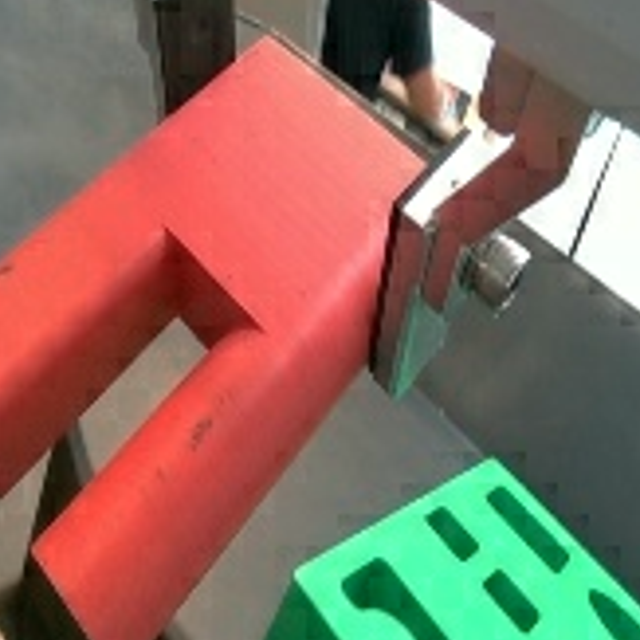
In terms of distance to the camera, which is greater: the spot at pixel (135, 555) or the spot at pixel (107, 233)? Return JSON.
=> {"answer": "spot at pixel (107, 233)"}
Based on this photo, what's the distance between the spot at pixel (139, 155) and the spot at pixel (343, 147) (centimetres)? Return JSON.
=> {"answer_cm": 4.6}
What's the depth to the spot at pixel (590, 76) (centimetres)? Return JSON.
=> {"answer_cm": 7.4}
